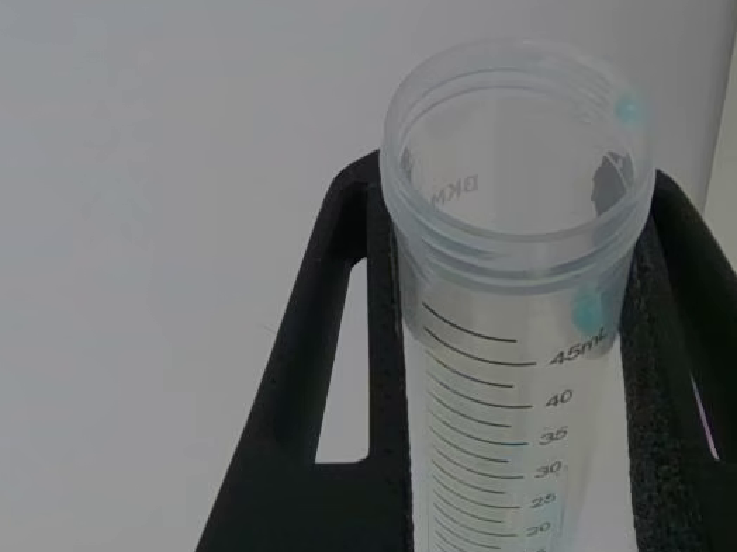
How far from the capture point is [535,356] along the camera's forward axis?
0.380ft

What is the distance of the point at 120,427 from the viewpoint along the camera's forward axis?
0.34 m

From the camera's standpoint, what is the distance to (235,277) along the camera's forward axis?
34.3 cm

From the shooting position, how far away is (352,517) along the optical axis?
0.08 metres

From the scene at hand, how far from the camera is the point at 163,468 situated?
13.61 inches

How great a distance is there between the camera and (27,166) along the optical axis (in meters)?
0.32

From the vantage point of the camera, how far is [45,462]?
0.33 m

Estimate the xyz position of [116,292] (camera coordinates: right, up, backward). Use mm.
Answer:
(-89, -5, -331)

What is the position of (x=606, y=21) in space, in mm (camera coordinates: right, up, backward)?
(102, 109, -376)

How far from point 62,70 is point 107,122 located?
0.02 metres

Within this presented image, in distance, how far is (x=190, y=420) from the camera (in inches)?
13.62

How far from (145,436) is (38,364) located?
1.82 inches

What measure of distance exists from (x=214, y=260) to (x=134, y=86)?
0.226 feet

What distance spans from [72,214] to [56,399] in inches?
2.60

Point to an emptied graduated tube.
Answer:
[518,308]
